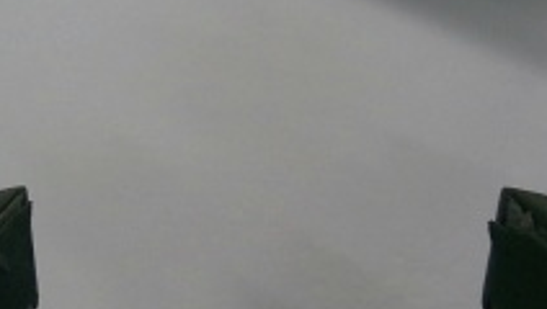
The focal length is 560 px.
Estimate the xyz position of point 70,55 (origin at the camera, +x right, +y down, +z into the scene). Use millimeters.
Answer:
(-74, -36, 200)

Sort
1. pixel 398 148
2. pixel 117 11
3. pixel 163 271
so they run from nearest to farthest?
pixel 163 271, pixel 398 148, pixel 117 11

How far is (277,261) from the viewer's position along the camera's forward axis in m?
0.17

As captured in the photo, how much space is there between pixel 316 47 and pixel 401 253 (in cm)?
7.9

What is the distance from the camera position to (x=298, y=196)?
0.583ft

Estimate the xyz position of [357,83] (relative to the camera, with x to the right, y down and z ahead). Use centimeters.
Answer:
(2.8, -2.4, 19.7)

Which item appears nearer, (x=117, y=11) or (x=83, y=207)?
(x=83, y=207)

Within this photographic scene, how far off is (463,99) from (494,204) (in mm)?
38

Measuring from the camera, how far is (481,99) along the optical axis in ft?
0.64

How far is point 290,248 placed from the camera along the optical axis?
0.558ft

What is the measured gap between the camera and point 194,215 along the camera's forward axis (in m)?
0.17

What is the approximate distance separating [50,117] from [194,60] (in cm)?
5.4

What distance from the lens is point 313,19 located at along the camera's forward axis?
209 millimetres

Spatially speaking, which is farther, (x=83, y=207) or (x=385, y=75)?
(x=385, y=75)

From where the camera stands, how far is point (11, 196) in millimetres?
87

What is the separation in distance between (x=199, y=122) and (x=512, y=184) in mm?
101

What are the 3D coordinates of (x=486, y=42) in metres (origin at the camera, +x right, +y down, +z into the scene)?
(0.073, -0.039, 0.206)

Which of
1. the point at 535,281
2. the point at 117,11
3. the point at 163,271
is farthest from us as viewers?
the point at 117,11

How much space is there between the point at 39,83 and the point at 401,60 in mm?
127

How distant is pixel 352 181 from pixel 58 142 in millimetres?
98

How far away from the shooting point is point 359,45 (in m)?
0.20

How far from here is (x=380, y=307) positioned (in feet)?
0.54

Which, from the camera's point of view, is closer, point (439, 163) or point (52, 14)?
point (439, 163)
